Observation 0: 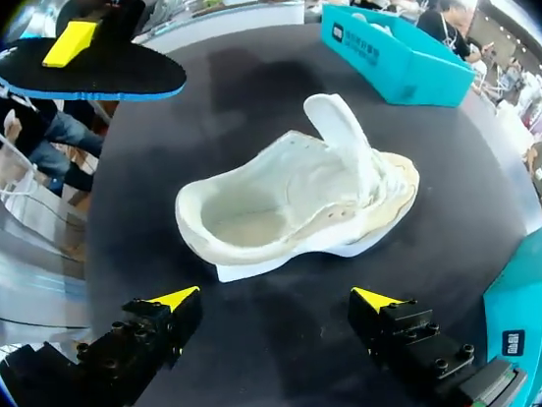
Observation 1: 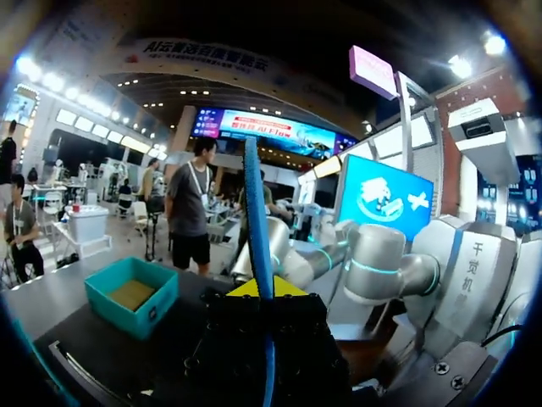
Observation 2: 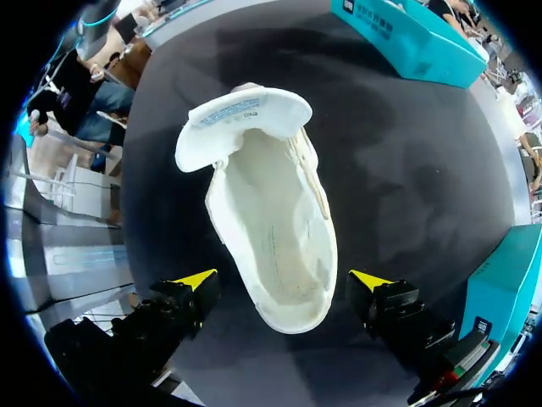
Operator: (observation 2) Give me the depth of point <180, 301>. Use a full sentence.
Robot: The distance between the lens and point <180, 301> is 64 millimeters.
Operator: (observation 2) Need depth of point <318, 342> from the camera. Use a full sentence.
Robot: From the lens, point <318, 342> is about 205 millimeters away.
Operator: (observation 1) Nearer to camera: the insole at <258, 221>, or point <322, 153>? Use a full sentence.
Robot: Of the two, the insole at <258, 221> and point <322, 153>, the one nearest the camera is the insole at <258, 221>.
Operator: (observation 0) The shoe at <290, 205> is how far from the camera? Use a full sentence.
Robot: From the lens, the shoe at <290, 205> is about 231 millimeters away.
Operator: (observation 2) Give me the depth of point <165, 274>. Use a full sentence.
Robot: From where the picture was taken, point <165, 274> is about 240 millimeters away.
